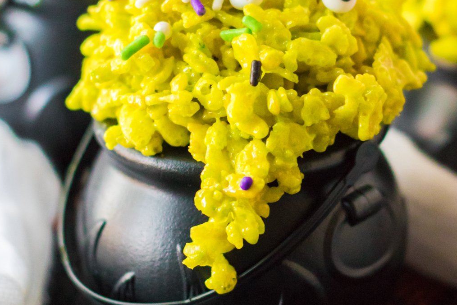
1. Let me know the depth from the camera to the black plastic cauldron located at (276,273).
22.7 centimetres or so.
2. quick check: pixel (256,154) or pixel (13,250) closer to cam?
Pixel (256,154) is the nearer one.
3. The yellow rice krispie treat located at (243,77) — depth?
21.8 centimetres, roughly.
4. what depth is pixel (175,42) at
I'd say 22.6 centimetres.
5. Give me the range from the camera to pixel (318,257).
Roughly 22.9 centimetres.
